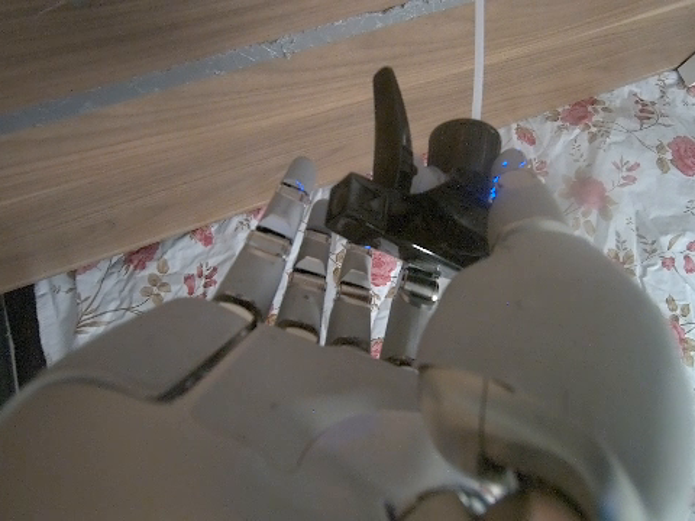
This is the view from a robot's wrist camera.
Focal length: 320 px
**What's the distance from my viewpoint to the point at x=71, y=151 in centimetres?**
34.2 centimeters

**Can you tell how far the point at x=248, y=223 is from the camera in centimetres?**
54.6 centimeters

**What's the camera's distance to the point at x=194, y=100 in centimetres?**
33.0 centimeters

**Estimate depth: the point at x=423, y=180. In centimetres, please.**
13.5 centimeters

